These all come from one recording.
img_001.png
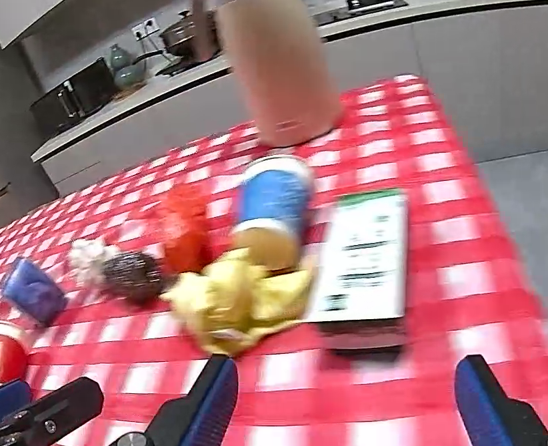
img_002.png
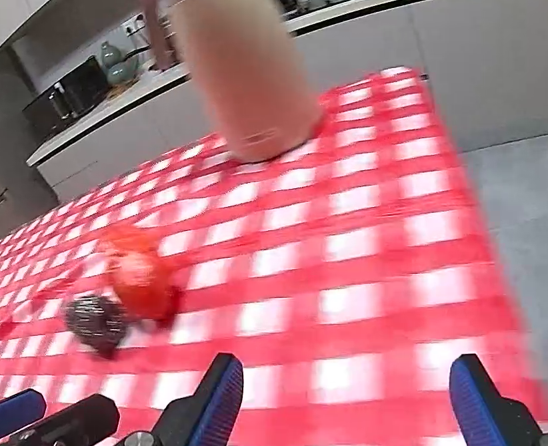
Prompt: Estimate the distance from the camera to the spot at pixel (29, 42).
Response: 213.5 cm

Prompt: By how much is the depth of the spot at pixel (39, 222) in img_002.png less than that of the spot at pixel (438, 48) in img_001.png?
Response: 74.7 cm

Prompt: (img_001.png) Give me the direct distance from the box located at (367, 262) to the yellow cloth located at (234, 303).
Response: 9.5 cm

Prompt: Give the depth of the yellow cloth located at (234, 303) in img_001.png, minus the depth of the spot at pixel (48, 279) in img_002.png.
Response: -23.8 cm

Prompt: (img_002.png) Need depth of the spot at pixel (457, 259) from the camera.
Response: 24.4 cm

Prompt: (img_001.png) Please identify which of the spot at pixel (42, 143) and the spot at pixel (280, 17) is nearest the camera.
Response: The spot at pixel (280, 17)

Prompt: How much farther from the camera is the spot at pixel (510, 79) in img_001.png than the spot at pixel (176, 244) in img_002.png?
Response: 110.3 cm

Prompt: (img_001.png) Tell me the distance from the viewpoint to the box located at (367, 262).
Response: 25.5 cm

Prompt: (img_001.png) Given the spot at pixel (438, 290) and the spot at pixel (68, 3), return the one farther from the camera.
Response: The spot at pixel (68, 3)

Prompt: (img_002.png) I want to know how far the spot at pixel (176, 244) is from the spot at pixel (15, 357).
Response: 26.0 cm

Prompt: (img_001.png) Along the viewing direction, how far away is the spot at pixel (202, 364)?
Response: 29.0 cm

